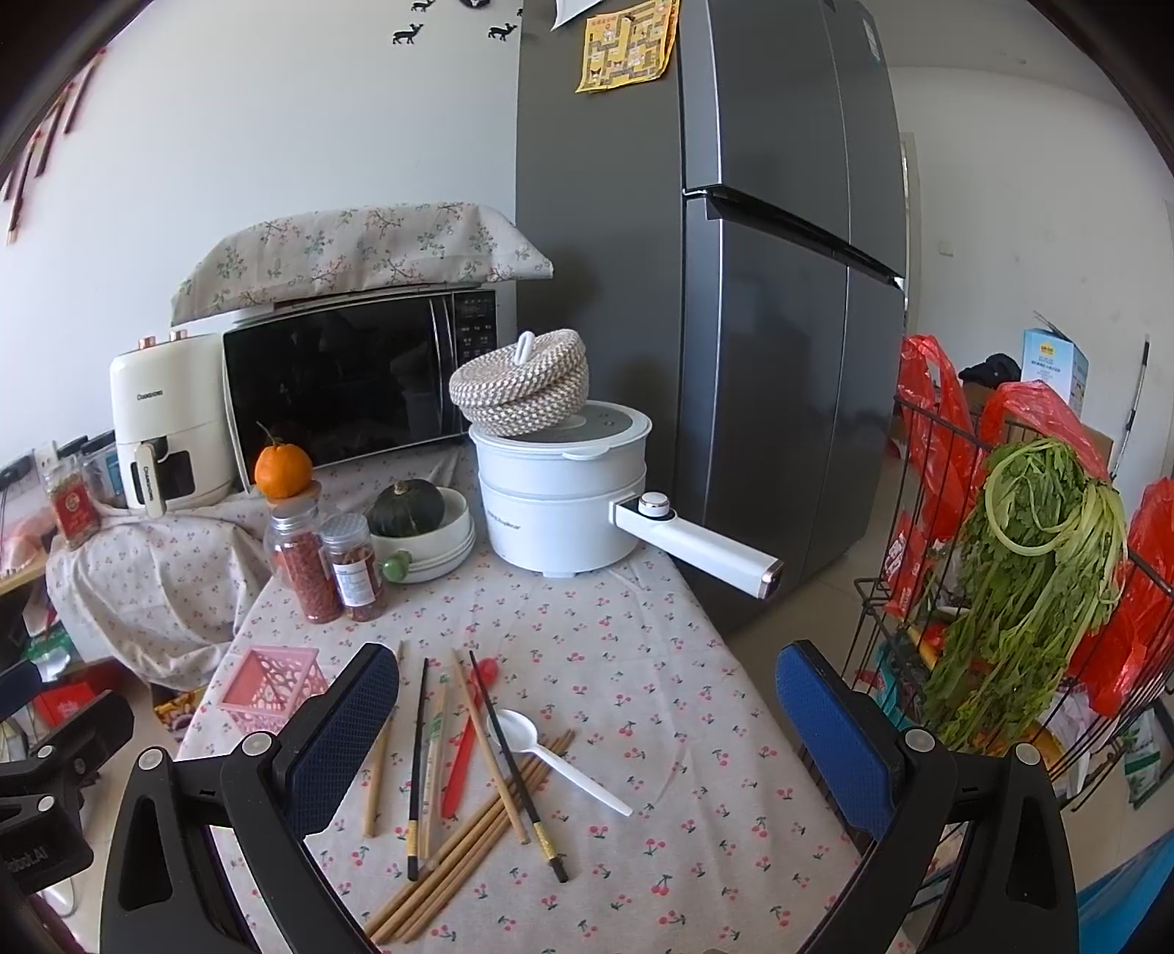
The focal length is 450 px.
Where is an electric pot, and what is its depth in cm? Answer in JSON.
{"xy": [564, 498], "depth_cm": 51.6}
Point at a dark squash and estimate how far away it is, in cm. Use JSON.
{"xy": [409, 508], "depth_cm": 54.5}
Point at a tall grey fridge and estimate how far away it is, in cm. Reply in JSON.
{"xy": [715, 213], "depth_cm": 48.6}
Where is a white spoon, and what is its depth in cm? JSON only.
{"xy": [519, 733], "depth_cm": 36.0}
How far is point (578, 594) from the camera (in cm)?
55.0
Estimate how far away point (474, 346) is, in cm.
68.0
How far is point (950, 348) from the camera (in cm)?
183.3
